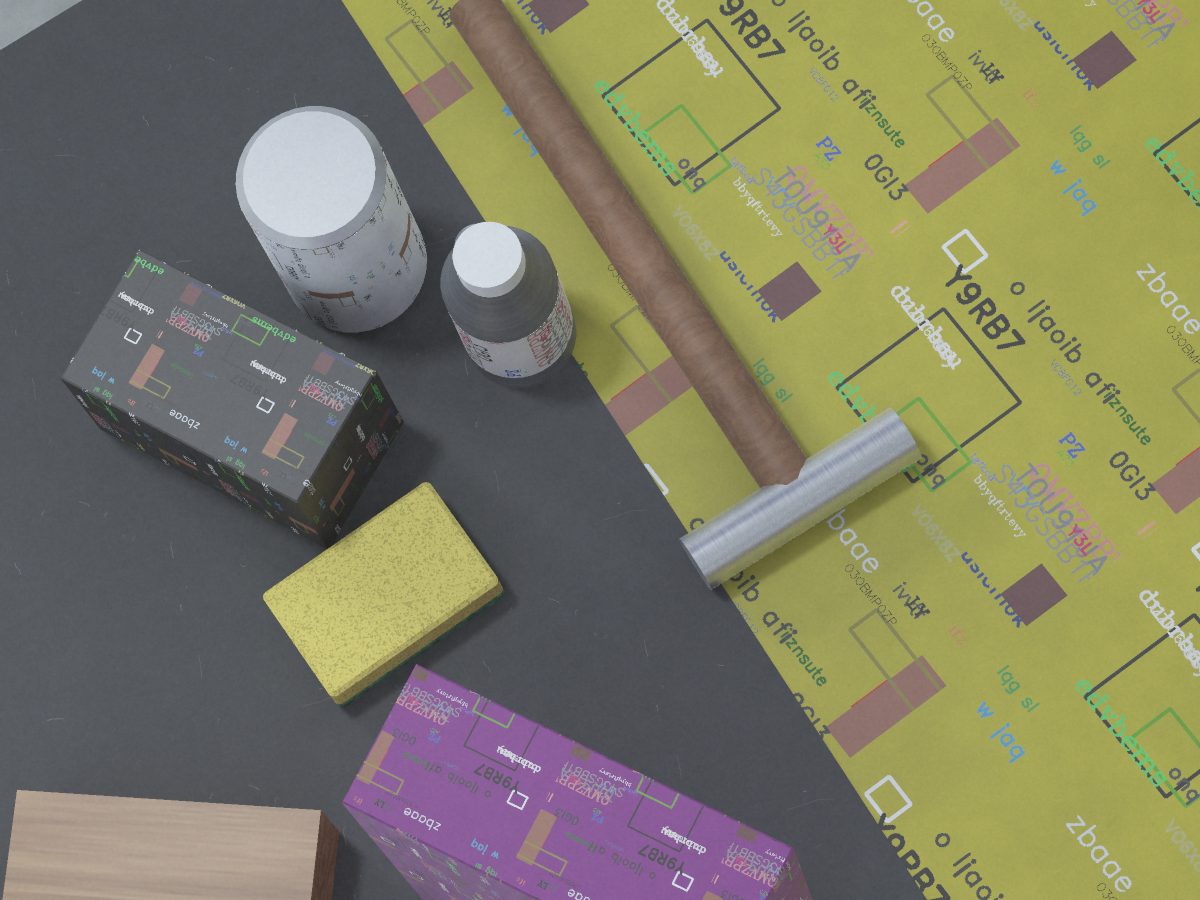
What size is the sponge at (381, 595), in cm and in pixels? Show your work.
True size ≈ 8.9 cm
Opposite edges: (301, 652), (467, 536)
Size in pixels = √((467 - 301)² + (652 - 536)²) = 203 px
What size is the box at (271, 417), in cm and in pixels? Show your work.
True size ≈ 14.2 cm
Opposite edges: (94, 324), (374, 471)
Size in pixels = √((374 - 94)² + (471 - 324)²) = 316 px
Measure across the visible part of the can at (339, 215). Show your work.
True size ≈ 6.4 cm
Opposite edges: (266, 252), (398, 186)
Size in pixels = √((398 - 266)² + (252 - 186)²) = 148 px
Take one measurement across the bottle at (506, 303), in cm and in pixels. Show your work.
True size ≈ 5.0 cm
Opposite edges: (455, 325), (560, 282)
Size in pixels = √((560 - 455)² + (325 - 282)²) = 113 px
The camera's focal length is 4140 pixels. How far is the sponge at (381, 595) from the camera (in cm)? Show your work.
Depth = focal length × true size / size in pixels = 4140 × 8.9 / 203 = 181.5 cm
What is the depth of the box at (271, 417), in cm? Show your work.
Depth = focal length × true size / size in pixels = 4140 × 14.2 / 316 = 186.0 cm
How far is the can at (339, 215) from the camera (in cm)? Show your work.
Depth = focal length × true size / size in pixels = 4140 × 6.4 / 148 = 179.0 cm
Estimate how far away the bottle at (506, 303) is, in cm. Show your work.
Depth = focal length × true size / size in pixels = 4140 × 5.0 / 113 = 183.2 cm
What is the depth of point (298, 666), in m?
1.85
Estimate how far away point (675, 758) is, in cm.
181.7
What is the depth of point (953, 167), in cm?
188.3
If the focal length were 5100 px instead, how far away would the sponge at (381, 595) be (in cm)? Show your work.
Depth = focal length × true size / size in pixels = 5100 × 8.9 / 203 = 223.6 cm
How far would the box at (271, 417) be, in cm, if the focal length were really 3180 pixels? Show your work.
Depth = focal length × true size / size in pixels = 3180 × 14.2 / 316 = 142.9 cm
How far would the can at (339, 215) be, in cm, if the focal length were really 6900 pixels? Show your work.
Depth = focal length × true size / size in pixels = 6900 × 6.4 / 148 = 298.4 cm
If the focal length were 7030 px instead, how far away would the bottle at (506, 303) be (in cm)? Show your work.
Depth = focal length × true size / size in pixels = 7030 × 5.0 / 113 = 311.1 cm
